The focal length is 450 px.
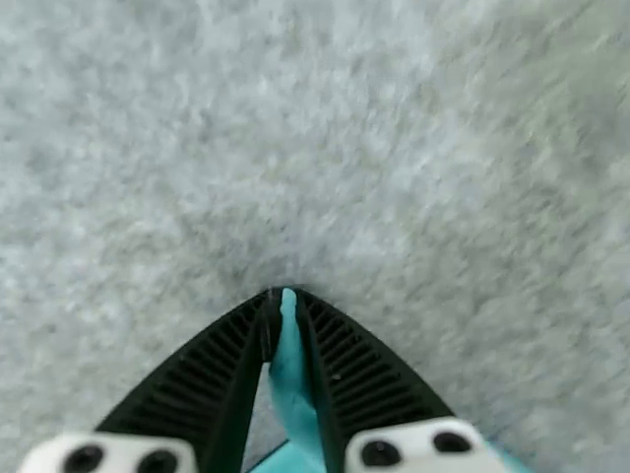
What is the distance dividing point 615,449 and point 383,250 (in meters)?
0.106

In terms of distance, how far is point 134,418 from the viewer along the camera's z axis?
82 millimetres

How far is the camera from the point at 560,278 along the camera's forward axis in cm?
11.8

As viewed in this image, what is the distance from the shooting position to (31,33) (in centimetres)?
9.0

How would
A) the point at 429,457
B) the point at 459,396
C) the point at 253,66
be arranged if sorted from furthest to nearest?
1. the point at 459,396
2. the point at 253,66
3. the point at 429,457

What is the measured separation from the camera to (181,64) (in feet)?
0.308

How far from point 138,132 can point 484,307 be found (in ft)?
0.319

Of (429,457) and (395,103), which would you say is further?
(395,103)

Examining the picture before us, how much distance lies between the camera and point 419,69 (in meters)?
0.096

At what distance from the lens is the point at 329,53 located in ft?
0.309

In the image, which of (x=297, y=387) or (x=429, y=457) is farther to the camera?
(x=297, y=387)

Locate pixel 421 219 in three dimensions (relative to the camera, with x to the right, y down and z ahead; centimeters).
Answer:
(2.9, -0.3, 11.0)

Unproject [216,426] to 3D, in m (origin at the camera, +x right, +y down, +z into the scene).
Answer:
(-0.016, 0.035, 0.082)

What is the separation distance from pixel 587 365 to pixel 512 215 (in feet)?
0.176

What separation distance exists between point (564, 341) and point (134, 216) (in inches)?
4.64

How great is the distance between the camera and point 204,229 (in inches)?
4.18

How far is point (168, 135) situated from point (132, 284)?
0.124ft

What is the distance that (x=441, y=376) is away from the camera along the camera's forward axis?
0.416ft

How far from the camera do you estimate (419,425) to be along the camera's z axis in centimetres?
7.9

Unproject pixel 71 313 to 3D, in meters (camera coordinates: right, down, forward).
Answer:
(-0.058, 0.021, 0.112)

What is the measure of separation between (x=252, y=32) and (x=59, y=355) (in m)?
0.093

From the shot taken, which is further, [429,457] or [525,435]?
[525,435]

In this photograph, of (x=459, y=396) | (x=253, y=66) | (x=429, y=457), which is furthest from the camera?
(x=459, y=396)
